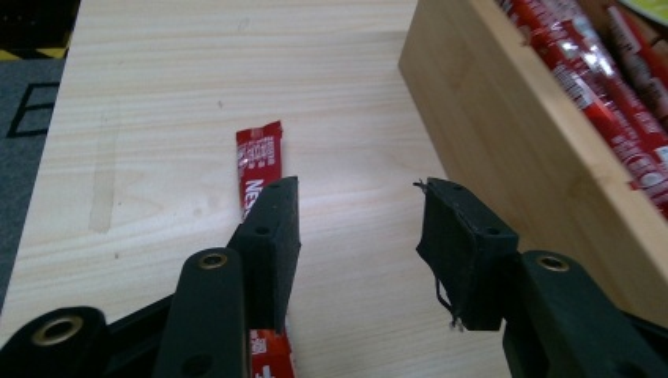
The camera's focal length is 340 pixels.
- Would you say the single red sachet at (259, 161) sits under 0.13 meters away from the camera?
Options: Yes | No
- No
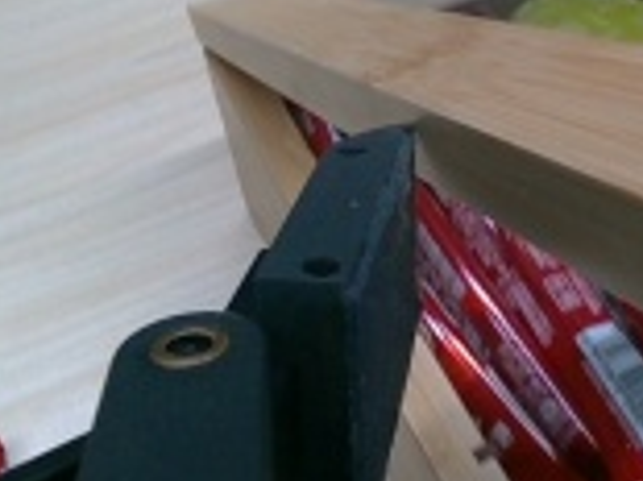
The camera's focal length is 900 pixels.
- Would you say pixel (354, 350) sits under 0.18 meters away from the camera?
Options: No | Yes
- Yes
